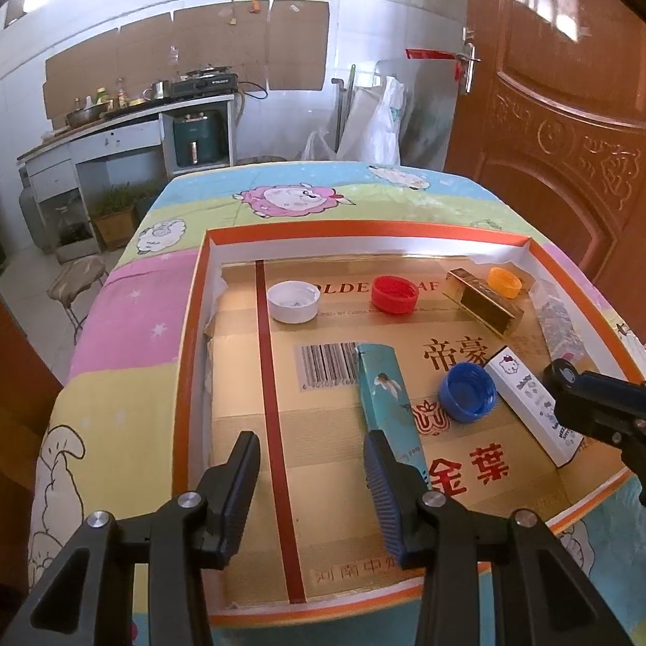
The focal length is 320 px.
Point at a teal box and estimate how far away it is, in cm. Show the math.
Pixel: (386, 397)
Edges: (365, 421), (410, 408)
Size in the image = sqrt((410 - 365)^2 + (421 - 408)^2) = 47 px
Actual size ≈ 2.1 cm
Depth = focal length * actual size / size in the image = 320 * 2.1 / 47 = 14.3 cm
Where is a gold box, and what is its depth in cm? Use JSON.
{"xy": [483, 302], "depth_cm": 18.6}
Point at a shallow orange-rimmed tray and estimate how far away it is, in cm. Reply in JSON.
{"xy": [194, 327], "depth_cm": 15.5}
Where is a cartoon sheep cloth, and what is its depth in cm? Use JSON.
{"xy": [296, 196], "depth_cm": 33.4}
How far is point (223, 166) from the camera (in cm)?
131.6
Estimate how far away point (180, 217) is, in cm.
29.8
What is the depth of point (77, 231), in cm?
133.6
